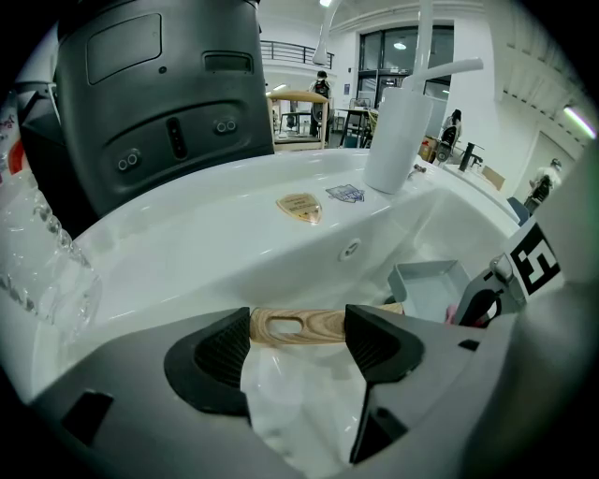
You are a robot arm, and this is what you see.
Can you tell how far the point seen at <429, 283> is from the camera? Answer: Approx. 196 millimeters.
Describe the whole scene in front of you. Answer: Your gripper is holding a wooden piece with a slot in it over a glossy white sink basin, with a grey tray sitting inside the basin. A white tap stands at the rim, and a large dark grey panel rises at the left. Behind are a bright room with large windows, furniture and a few people.
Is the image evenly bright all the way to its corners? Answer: No, the corners fall off to black around the round fisheye view.
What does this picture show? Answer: It shows a wide-angle view of your gripper grasping a wooden piece above a white sink in a large, bright room.
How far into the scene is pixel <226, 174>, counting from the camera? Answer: Approx. 116 millimeters.
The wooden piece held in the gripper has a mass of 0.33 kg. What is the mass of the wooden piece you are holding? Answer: The wooden piece has a mass of 0.33 kg.
